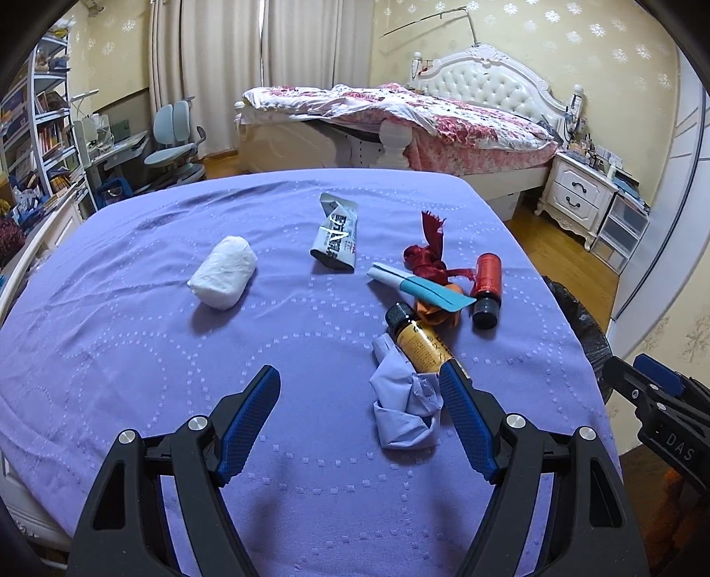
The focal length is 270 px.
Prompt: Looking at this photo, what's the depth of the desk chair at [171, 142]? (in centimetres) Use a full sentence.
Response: From the viewpoint of this photo, the desk chair at [171, 142] is 164.7 cm away.

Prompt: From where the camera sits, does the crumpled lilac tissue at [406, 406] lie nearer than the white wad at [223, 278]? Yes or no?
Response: Yes

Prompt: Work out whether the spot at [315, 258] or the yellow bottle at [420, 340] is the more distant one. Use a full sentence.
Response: Of the spot at [315, 258] and the yellow bottle at [420, 340], the camera is farther from the spot at [315, 258].

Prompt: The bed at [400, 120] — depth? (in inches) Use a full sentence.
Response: The bed at [400, 120] sits 22.7 in from the camera.

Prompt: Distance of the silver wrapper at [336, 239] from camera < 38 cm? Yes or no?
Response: Yes

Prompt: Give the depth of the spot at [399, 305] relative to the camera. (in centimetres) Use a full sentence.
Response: From where the picture was taken, the spot at [399, 305] is about 17.8 cm away.

